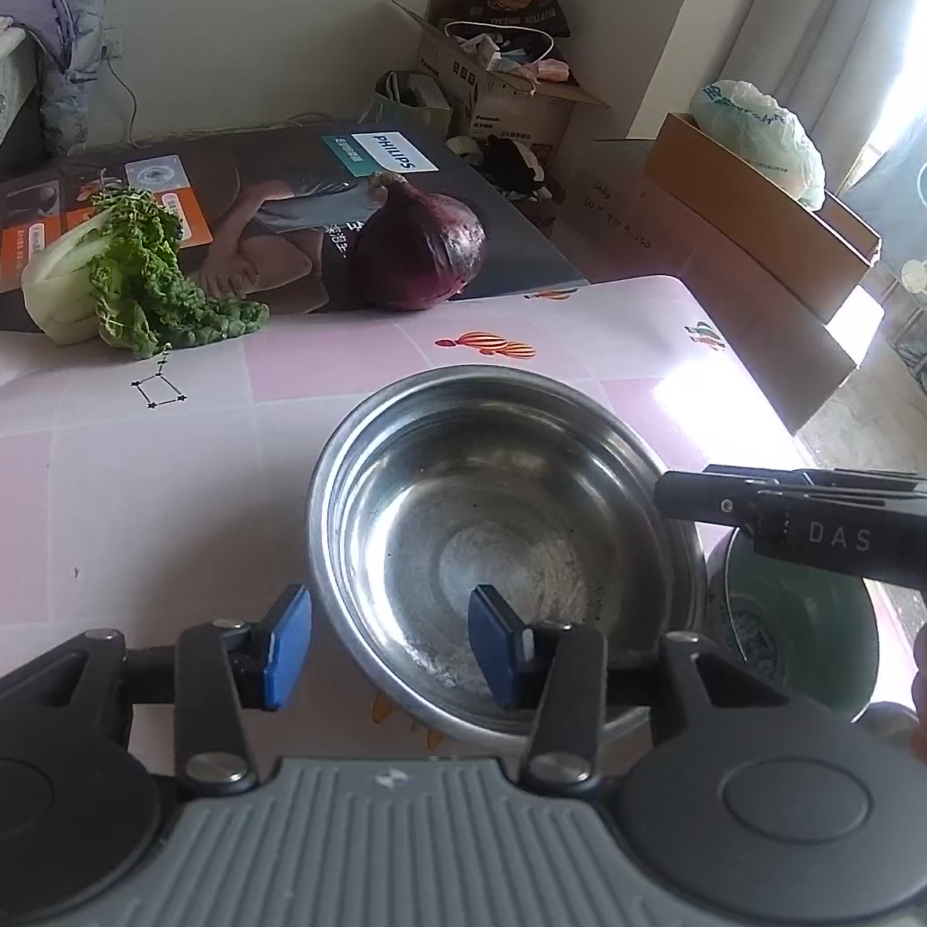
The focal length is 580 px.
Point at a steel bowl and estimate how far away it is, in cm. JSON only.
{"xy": [501, 524], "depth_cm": 26.5}
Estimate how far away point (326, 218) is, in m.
0.48
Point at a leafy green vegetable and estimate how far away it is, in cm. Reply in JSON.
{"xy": [111, 282], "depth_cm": 31.0}
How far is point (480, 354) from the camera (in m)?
0.34
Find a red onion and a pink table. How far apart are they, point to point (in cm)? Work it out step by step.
Red onion: at (423, 251), depth ≈ 37.1 cm
Pink table: at (33, 477), depth ≈ 24.0 cm
Offset across the image ≈ 24.3 cm
Depth offset = 37.1 - 24.0 = 13.1 cm
Distance = sqrt(offset across the image^2 + depth offset^2) = sqrt(24.3^2 + 13.1^2) = 27.6 cm
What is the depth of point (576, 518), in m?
0.27
